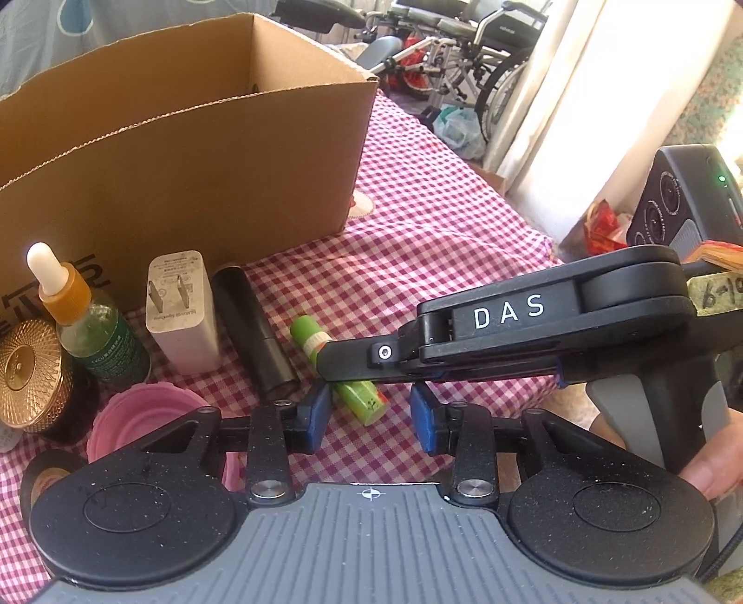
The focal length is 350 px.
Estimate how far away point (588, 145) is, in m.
0.785
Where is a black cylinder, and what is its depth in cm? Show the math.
Position in the image: (253, 325)
Edge pixels: (232, 344), (270, 326)
Apparent size = √((270 − 232)² + (344 − 326)²) = 42 px
Physical size ≈ 2.0 cm
Distance from the camera = focal length × physical size ÷ apparent size = 350 × 2.0 ÷ 42 = 16.7 cm
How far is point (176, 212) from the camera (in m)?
0.135
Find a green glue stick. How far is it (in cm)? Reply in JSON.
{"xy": [358, 395], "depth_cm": 14.5}
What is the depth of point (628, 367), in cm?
9.8
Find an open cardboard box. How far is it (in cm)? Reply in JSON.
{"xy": [195, 154], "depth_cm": 11.8}
